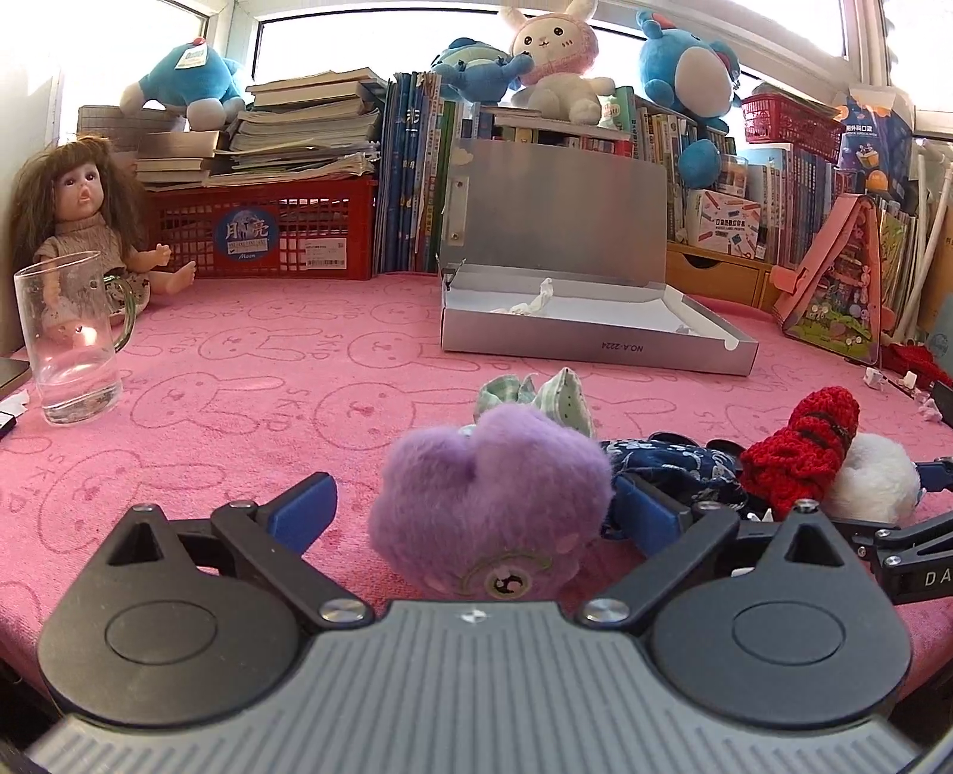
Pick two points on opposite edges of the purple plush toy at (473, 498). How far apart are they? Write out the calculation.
Real span ≈ 7.0 cm
Edges: (384, 467), (590, 540)
Apparent span = √((590 - 384)² + (540 - 467)²) = 219 px
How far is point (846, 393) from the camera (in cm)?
18.5
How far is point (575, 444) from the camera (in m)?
0.129
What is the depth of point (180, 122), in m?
0.497
